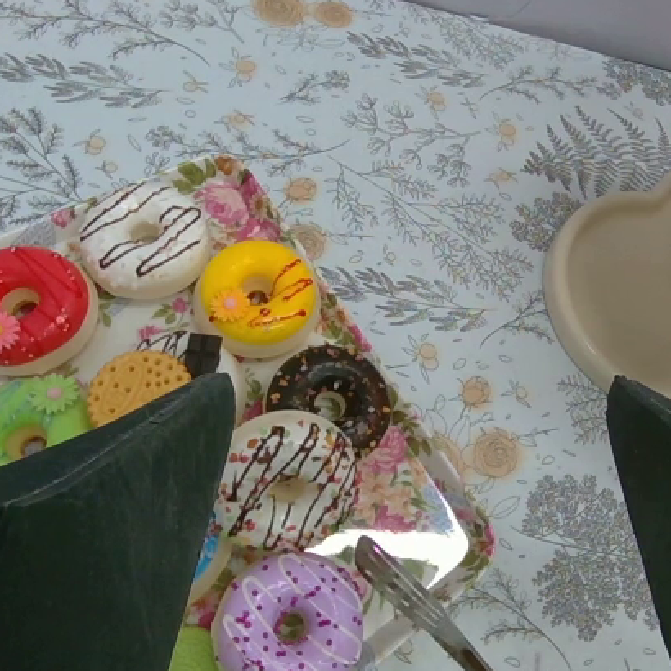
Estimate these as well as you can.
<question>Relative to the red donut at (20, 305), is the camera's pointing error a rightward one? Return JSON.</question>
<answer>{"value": "yes"}</answer>
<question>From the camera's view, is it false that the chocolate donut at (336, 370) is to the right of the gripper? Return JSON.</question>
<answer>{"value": "yes"}</answer>
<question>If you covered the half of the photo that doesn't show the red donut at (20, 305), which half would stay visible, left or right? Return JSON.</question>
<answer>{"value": "left"}</answer>
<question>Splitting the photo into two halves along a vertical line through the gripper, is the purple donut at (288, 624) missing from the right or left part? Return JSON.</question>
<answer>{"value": "right"}</answer>
